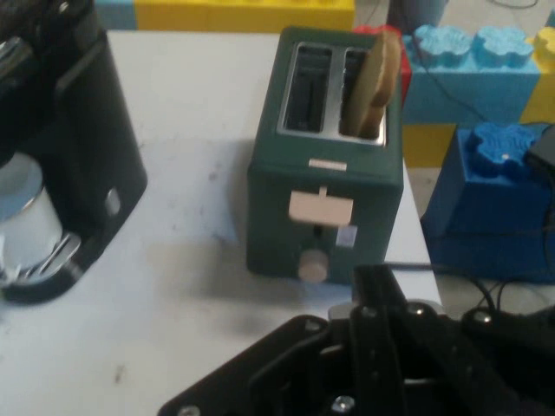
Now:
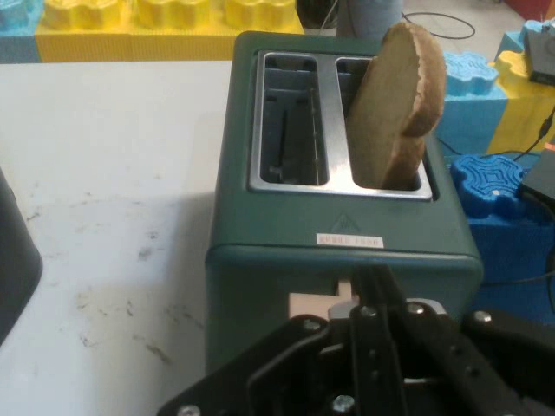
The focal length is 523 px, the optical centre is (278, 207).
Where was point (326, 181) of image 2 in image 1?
[321, 131]
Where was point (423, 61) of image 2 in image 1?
[385, 60]
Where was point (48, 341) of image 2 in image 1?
[151, 224]
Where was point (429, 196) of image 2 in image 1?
[382, 142]
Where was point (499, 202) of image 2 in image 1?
[507, 165]
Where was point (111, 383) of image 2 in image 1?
[189, 251]
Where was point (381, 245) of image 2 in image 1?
[345, 168]
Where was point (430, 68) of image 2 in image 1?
[388, 65]
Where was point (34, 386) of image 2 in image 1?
[143, 248]
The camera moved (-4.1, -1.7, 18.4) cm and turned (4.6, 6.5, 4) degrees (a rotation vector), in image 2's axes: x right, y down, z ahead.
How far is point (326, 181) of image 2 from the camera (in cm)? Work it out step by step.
Match in image 1: (321, 131)
Lens distortion: small
Corrected for the turn = (321, 131) rotated by (-4.6, -6.5, -4) degrees = (258, 173)
Shift in x = 258 - 326 = -68 px
Pixels from centre = 258 - 278 = -20 px
Depth = (focal length * move right - pixels from centre * move ahead) / shift = (523 * (-4.1) - (-20) * 18.4) / (-68) = (-2144.3 - (-368)) / (-68) = -1776.3 / (-68) = 26.1 cm
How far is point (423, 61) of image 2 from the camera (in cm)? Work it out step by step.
Match in image 1: (385, 60)
Lens distortion: small
Corrected for the turn = (385, 60) rotated by (-4.6, -6.5, -4) degrees = (314, 101)
Shift in x = 314 - 423 = -109 px
Pixels from centre = 314 - 278 = 36 px
Depth = (focal length * move right - pixels from centre * move ahead) / shift = (523 * (-4.1) - 36 * 18.4) / (-109) = (-2144.3 - 662.4) / (-109) = -2806.7 / (-109) = 25.7 cm
